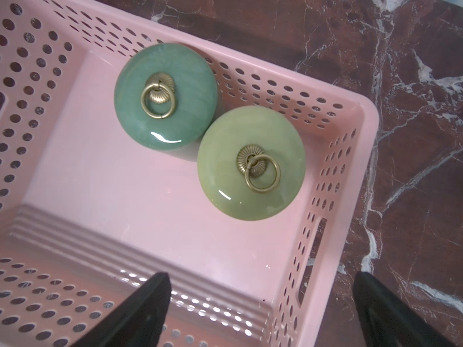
fingertips to the yellow-green tea canister near <228, 186> along approach axis (mm): 54
the green tea canister near <165, 126> depth along approach from fingertips (mm): 78
gripper centering move for the green tea canister near <165, 126> (mm): left 71, then up 52
the yellow-green tea canister near <228, 186> lateral position vs fingertips (mm): left 23
lateral and vertical fingertip move to the pink perforated basket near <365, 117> (mm): right 79, then up 55
EE vertical move in image to aim at the yellow-green tea canister near <228, 186>: up
